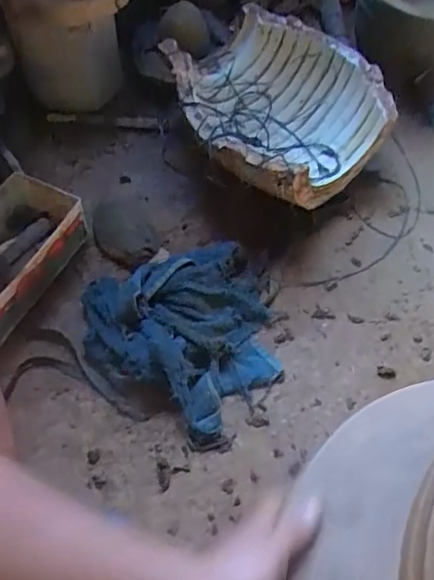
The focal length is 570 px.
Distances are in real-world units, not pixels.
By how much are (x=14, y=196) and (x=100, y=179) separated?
167 millimetres

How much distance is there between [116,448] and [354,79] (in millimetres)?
690

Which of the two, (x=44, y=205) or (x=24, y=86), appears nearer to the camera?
(x=44, y=205)

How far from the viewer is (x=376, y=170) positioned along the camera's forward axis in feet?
3.19

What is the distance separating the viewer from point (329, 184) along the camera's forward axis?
0.91 meters

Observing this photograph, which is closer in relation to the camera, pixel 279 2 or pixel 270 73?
pixel 270 73

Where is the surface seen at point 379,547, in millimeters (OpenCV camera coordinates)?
(133, 210, 462)

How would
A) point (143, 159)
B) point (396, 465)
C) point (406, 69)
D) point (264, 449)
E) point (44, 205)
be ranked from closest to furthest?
point (396, 465) → point (264, 449) → point (44, 205) → point (143, 159) → point (406, 69)

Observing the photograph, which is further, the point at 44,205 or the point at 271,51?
the point at 271,51

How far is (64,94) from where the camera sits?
3.506 ft

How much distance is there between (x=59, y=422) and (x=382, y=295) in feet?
1.68

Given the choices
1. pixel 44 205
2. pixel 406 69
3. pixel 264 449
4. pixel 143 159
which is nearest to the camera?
pixel 264 449

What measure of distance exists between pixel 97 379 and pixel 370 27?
0.80 metres

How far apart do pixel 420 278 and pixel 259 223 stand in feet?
0.90

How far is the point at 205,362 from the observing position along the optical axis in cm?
76.9

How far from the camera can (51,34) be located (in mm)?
905

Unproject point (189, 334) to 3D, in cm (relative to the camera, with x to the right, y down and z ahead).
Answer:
(-3.9, 6.2, 80.2)

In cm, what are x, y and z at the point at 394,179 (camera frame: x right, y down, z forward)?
(31.0, -19.3, 97.8)

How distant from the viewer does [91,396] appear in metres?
0.78

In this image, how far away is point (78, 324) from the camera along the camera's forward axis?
812 millimetres

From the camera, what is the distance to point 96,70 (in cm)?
100.0

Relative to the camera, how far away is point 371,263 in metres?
0.92

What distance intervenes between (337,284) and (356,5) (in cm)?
56.0
